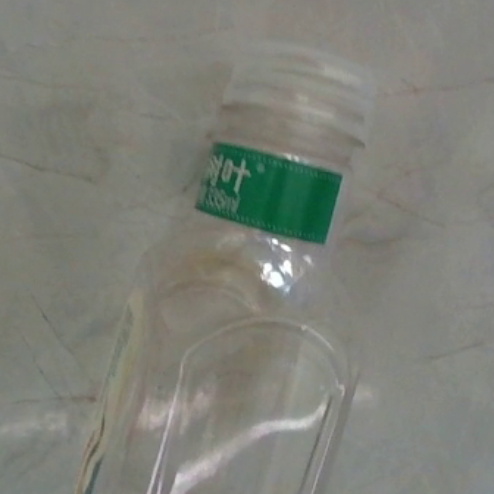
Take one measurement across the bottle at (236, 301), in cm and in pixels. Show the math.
True size: about 7.7 cm
Edge pixels: (136, 275), (350, 332)
Size in pixels = sqrt((350 - 136)^2 + (332 - 275)^2) = 221 px
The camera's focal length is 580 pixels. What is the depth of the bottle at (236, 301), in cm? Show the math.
Depth = focal length * true size / size in pixels = 580 * 7.7 / 221 = 20.2 cm
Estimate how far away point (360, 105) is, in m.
0.15
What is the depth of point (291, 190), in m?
0.14
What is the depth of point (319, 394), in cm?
20.0
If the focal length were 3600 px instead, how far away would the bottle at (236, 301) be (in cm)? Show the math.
Depth = focal length * true size / size in pixels = 3600 * 7.7 / 221 = 125.4 cm
